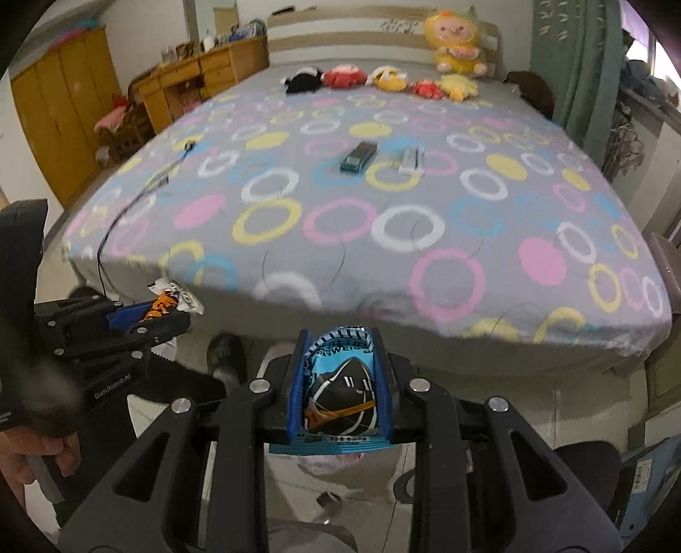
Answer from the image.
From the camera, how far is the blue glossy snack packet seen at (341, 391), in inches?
roughly 3.3 inches
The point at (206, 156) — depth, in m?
roughly 0.580 meters
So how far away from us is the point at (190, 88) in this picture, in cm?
roughly 155.9 centimeters
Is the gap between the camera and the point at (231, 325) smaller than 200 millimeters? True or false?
false
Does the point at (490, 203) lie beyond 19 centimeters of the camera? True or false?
true
